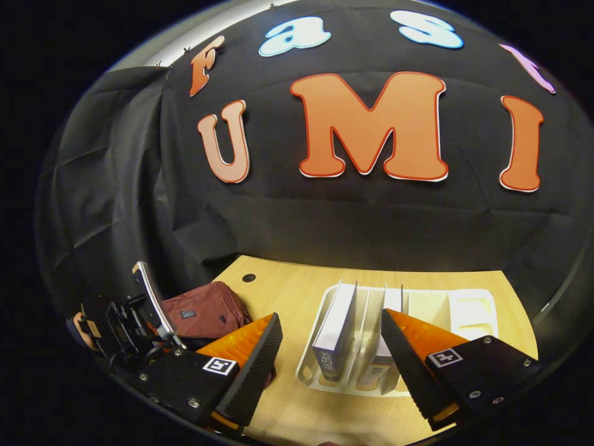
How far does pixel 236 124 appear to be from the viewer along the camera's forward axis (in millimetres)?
530

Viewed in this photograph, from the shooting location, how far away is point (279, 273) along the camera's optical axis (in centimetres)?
72.7

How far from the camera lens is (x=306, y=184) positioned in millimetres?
547

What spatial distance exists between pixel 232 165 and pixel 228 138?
0.355 ft

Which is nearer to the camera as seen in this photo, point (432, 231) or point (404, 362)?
point (404, 362)

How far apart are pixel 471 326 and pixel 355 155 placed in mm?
506

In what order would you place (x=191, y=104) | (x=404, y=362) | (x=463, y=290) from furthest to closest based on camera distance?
(x=191, y=104) → (x=463, y=290) → (x=404, y=362)

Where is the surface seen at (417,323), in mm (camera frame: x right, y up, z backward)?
(83, -82, -104)

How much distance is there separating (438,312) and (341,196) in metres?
0.419

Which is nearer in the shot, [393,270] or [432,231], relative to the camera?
[432,231]

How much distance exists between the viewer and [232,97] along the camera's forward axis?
482 millimetres

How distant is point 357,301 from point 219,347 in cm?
34.9

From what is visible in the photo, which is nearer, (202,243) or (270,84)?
(270,84)

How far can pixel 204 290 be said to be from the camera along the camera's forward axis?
508 mm

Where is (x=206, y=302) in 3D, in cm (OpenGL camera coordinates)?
(-25.8, -24.4, -47.0)

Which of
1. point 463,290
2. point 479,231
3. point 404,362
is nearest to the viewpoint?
point 404,362

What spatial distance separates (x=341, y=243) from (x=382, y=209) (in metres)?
0.193

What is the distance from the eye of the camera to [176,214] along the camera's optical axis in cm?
73.2

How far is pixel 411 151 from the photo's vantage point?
1.257 feet

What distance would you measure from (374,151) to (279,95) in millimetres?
314

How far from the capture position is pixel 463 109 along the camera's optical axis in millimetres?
263

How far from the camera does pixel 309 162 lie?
1.666 ft

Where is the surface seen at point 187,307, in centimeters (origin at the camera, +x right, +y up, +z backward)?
(-31.9, -26.1, -44.9)
